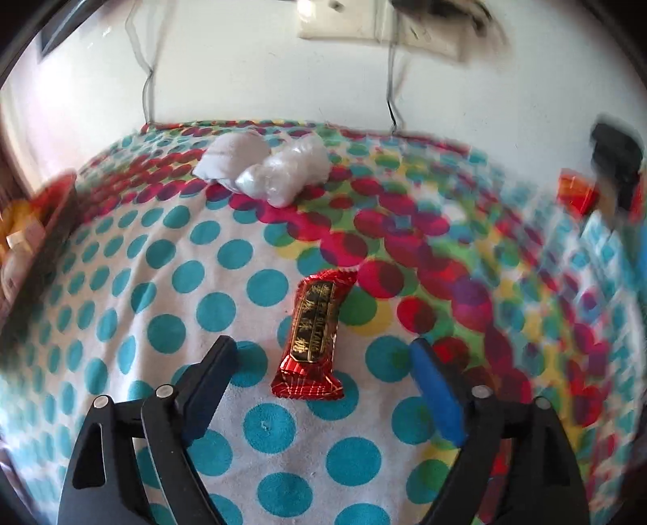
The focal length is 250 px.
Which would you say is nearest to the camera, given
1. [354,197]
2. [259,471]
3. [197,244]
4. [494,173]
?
[259,471]

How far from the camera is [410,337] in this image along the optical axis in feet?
0.400

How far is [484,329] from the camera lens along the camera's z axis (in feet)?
0.375

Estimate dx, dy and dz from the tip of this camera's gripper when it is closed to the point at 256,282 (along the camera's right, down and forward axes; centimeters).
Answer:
(-4.0, -3.1, 1.2)

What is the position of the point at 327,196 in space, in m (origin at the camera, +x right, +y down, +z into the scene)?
(0.004, -0.060, 0.185)

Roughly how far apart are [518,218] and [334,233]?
0.186 m

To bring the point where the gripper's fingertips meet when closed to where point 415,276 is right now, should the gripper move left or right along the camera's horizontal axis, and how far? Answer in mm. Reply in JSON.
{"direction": "right", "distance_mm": 55}

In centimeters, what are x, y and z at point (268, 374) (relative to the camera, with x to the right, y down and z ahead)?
(-2.6, 4.8, 11.1)

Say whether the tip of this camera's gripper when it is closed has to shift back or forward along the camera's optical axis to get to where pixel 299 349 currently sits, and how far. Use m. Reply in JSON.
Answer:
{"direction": "back", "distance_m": 0.028}

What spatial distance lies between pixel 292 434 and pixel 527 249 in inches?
8.69

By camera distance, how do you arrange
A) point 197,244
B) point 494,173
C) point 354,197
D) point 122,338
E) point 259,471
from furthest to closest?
1. point 494,173
2. point 354,197
3. point 197,244
4. point 122,338
5. point 259,471

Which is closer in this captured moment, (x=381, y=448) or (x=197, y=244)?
(x=381, y=448)

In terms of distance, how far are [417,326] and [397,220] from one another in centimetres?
8.1

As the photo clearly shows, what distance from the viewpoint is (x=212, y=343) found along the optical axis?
0.119 metres

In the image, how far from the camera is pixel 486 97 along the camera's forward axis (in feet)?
0.577

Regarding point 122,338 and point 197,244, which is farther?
point 197,244

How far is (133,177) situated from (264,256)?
23.1 centimetres

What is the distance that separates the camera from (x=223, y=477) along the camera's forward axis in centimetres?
7.9

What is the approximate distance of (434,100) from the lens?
20.5cm

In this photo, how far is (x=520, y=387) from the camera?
9.9cm

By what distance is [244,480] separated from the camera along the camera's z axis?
79 mm

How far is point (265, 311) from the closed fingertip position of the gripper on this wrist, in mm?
36

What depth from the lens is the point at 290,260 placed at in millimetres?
150

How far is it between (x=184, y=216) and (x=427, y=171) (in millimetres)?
220

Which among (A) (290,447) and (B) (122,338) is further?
(B) (122,338)

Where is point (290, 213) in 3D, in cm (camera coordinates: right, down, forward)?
(-2.3, -4.3, 17.4)

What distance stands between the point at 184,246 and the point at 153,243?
2.9 cm
